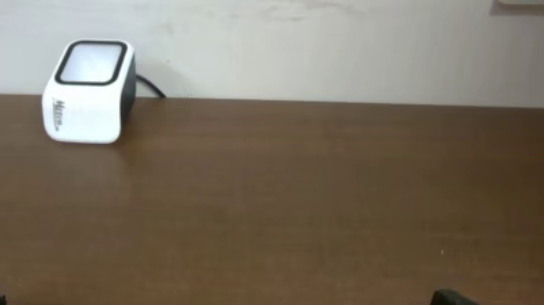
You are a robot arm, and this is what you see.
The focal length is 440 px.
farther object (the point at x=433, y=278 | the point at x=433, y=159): The point at x=433, y=159
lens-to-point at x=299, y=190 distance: 44 centimeters
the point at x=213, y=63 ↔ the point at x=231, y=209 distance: 27 centimeters
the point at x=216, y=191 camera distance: 43 centimeters
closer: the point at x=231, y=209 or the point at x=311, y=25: The point at x=231, y=209
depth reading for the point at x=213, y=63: 61 centimeters
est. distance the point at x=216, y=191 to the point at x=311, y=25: 29 centimeters
